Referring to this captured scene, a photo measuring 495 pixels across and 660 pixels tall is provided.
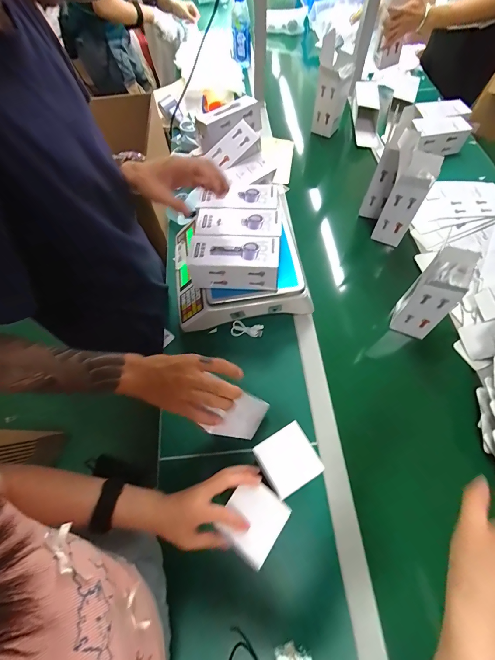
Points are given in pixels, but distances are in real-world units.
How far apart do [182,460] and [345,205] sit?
127.6 cm

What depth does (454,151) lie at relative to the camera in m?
0.914

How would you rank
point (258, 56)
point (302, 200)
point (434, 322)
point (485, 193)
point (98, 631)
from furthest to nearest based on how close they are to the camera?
point (302, 200) → point (258, 56) → point (485, 193) → point (434, 322) → point (98, 631)

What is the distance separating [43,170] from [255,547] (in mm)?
455

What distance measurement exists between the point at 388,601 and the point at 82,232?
792 mm

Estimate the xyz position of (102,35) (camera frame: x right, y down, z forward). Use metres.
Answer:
(-0.564, -1.142, 1.159)

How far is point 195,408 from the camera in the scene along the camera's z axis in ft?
1.313

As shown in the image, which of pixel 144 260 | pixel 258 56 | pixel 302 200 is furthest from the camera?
pixel 302 200

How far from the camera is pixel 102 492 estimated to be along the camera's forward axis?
390mm

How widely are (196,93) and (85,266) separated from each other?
0.910 m

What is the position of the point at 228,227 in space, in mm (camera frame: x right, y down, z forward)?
(-36, -196, 570)

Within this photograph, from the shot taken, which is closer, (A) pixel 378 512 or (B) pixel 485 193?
(A) pixel 378 512

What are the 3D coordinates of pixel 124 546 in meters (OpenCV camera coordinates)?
(-0.165, 0.290, 0.401)

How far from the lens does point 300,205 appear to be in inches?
53.50

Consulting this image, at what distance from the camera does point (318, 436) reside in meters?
0.569

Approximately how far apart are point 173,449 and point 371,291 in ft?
2.388

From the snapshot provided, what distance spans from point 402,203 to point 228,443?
643 mm

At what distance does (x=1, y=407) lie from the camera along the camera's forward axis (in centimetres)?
128.4

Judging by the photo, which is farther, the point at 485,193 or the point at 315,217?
the point at 315,217

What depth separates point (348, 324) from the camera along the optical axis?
1130 millimetres

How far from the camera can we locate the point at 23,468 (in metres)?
0.352

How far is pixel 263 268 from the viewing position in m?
0.526

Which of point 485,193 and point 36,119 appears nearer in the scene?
point 36,119
